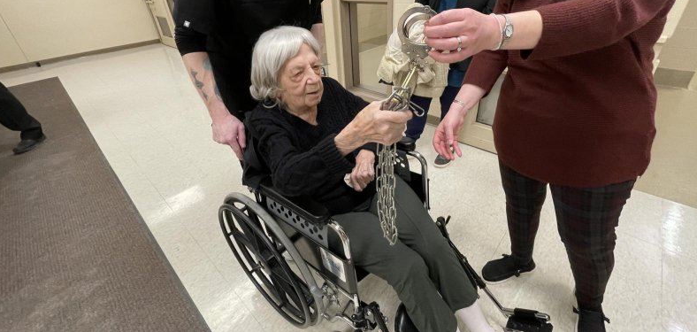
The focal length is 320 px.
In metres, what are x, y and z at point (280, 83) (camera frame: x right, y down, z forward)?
(-0.21, -0.26, 0.99)

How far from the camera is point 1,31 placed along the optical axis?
193 inches

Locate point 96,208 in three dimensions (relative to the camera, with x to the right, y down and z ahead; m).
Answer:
(-1.57, 0.27, 1.99)

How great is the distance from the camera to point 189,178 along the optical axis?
2.22 meters

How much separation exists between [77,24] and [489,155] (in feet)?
23.0

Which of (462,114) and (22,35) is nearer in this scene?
(462,114)

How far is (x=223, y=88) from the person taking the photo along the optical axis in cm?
115

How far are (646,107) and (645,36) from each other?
0.16 m

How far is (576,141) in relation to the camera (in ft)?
2.56

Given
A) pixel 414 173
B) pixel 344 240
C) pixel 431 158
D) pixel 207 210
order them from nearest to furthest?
pixel 344 240
pixel 414 173
pixel 207 210
pixel 431 158

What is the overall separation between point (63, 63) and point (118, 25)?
3.74ft

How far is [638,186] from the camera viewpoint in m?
1.80

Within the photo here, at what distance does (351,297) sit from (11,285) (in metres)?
1.75

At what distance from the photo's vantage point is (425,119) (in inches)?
85.4

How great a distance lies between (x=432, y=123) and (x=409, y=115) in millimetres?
2195

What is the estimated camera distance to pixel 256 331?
4.20ft

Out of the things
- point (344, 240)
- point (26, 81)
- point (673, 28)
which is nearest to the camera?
point (344, 240)

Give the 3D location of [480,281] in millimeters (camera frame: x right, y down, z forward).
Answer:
(482, 419, 1153)

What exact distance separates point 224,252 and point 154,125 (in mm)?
2028

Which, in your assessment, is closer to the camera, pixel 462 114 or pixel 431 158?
pixel 462 114

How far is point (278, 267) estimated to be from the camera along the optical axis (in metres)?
1.21

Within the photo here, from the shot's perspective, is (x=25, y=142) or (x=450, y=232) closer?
(x=450, y=232)

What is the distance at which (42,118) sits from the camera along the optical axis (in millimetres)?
3310
